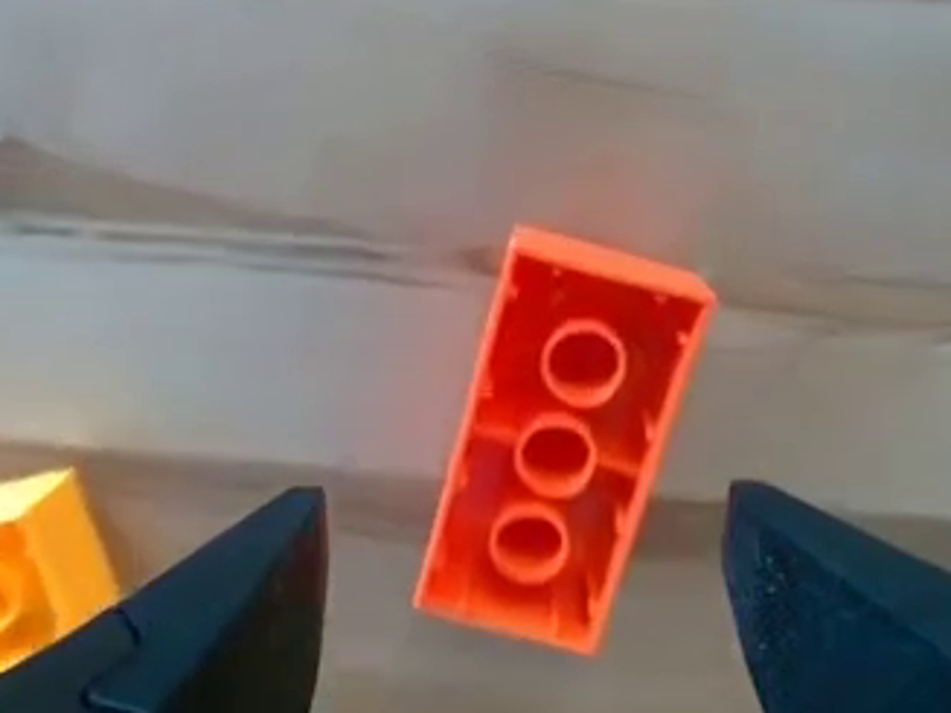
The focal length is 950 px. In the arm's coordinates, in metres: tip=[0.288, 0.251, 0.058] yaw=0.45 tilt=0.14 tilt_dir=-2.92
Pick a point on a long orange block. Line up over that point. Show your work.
Long orange block: pixel (597, 312)
Where the gripper would land: (546, 400)
Offset right in the image ≈ 0.007 m
Offset up in the image ≈ 0.013 m
Image right, in the arm's axes = (cos(yaw), sin(yaw)) = (cos(0.45), sin(0.45)) = (0.900, 0.435)
Image up, in the arm's axes = (-sin(yaw), cos(yaw)) = (-0.435, 0.900)
Move = offset right × image right + offset up × image up = 0.007 × (0.900, 0.435) + 0.013 × (-0.435, 0.900) = (0.001, 0.015) m
Goal = tip + move = (0.288, 0.251) + (0.001, 0.015) = (0.289, 0.266) m
Distance to move = √(0.001² + 0.015²) = 0.015 m
Lined up before the move (within 0.02 m)? 0.015 < 0.02, so yes
